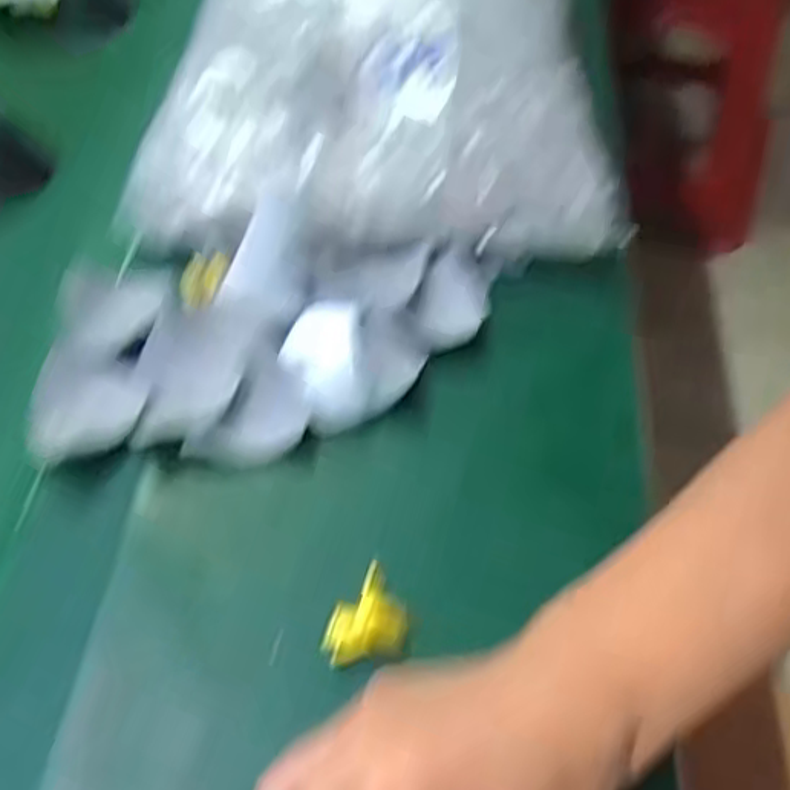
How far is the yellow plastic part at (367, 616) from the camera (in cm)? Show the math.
Opposite edges: (374, 560), (374, 658)
Real size ≈ 4.3 cm
Size in the image = 658 − 560 = 98 px
Focal length ≈ 930 px
Distance from the camera = focal length × real size / size in the image = 930 × 4.3 / 98 = 40.8 cm
